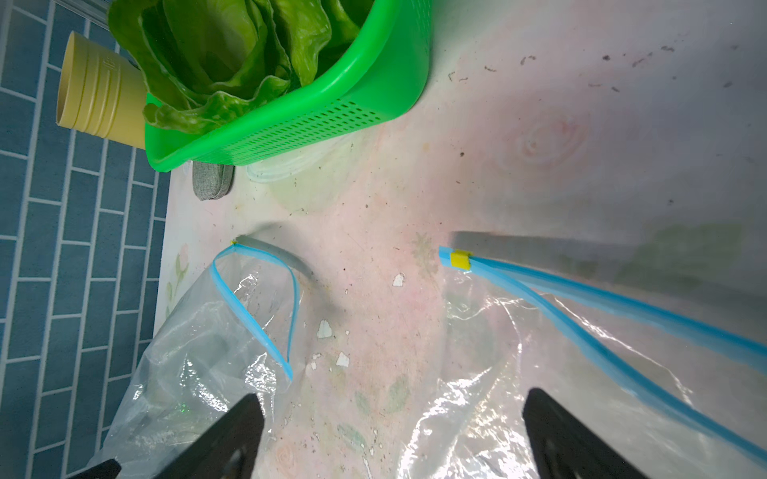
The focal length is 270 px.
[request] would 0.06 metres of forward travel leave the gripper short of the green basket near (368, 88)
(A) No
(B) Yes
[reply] B
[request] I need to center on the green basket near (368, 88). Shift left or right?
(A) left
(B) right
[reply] A
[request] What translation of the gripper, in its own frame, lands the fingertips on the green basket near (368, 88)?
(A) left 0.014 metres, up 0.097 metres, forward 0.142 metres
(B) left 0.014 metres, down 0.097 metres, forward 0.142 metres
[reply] A
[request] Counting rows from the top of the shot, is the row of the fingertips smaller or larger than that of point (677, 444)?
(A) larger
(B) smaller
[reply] B
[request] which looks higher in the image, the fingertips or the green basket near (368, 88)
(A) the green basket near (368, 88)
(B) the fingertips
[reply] A
